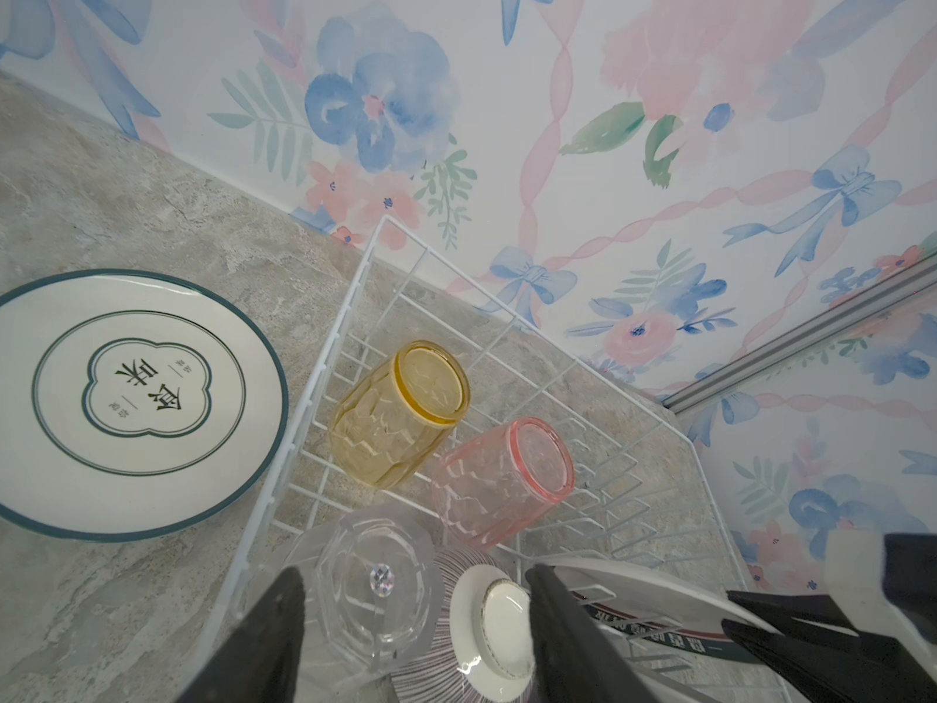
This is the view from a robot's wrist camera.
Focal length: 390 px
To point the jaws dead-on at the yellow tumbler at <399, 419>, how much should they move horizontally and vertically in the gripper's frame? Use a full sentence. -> The in-plane displacement from the gripper axis to the yellow tumbler at <399, 419> amounts to 9 mm left and 60 mm down.
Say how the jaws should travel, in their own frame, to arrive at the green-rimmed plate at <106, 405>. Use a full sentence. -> In gripper coordinates, the offset from the fingertips to the green-rimmed plate at <106, 405> is 191 mm left, 45 mm down and 149 mm forward.
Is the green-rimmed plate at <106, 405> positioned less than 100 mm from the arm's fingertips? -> No.
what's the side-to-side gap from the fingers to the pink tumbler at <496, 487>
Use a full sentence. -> The left/right gap between the gripper fingers and the pink tumbler at <496, 487> measures 62 mm right.
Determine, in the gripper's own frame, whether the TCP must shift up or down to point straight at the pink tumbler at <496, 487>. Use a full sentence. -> In the tool frame, the vertical direction toward the pink tumbler at <496, 487> is down.
